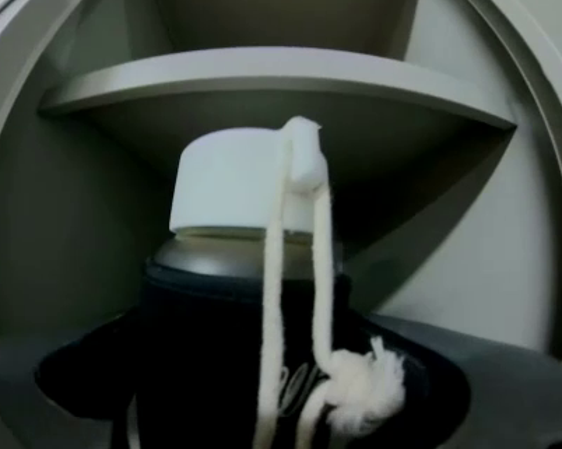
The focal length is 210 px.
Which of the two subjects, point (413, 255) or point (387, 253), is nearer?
point (413, 255)

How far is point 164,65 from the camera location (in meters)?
0.077

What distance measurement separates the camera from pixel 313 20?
201 mm

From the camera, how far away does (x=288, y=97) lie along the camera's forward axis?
0.101m

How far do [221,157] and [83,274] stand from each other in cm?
14.3

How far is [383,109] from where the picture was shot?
0.110 metres

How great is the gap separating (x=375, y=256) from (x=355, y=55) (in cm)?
25.3

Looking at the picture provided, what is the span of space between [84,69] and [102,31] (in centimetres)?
4.7

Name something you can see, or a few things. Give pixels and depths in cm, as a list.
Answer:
- shelf (278, 74): 8.2 cm
- cup (225, 321): 7.6 cm

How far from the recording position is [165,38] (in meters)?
0.192

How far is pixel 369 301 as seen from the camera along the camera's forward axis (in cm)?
28.7

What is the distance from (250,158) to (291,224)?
34 millimetres

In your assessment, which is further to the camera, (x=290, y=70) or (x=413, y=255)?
(x=413, y=255)

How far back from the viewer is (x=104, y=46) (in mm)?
102

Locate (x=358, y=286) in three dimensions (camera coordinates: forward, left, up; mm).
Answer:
(321, -120, -94)

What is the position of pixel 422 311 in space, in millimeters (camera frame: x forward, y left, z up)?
(189, -140, -85)

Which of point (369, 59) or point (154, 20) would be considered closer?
point (369, 59)

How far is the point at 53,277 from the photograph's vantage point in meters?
0.087
